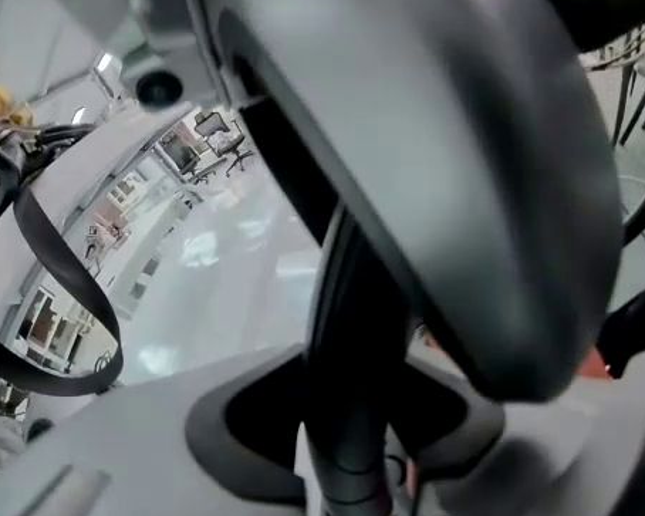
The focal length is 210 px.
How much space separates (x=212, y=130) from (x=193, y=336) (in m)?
3.746

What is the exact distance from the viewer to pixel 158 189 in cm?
220.3

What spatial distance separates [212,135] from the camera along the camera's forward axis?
9.905ft

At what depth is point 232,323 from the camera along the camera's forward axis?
0.416 metres

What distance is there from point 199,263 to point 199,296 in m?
0.136

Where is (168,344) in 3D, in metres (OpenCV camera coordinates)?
(-0.382, 0.221, 0.463)

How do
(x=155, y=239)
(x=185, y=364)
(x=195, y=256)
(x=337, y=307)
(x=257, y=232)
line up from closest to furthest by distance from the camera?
(x=337, y=307)
(x=185, y=364)
(x=257, y=232)
(x=195, y=256)
(x=155, y=239)

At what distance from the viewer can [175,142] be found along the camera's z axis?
11.056 ft

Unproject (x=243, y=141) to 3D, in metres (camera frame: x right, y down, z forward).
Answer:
(-1.317, -1.875, 3.109)

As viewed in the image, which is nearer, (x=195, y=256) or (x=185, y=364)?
(x=185, y=364)

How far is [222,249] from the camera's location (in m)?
0.590

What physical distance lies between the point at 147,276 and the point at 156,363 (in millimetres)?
477

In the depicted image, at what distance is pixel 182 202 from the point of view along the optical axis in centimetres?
94.7

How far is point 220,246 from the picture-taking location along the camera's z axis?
606mm

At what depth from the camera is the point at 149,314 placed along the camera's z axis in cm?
58.2

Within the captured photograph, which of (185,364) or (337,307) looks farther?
(185,364)

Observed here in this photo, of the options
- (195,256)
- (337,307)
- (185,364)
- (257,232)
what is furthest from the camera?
(195,256)

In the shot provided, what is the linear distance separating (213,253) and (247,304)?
0.263m

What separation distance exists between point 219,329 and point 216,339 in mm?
21

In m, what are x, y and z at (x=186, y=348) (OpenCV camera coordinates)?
(-0.304, 0.207, 0.429)

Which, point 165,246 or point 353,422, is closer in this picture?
point 353,422

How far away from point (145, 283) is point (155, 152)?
558 mm

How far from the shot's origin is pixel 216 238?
64.9 cm
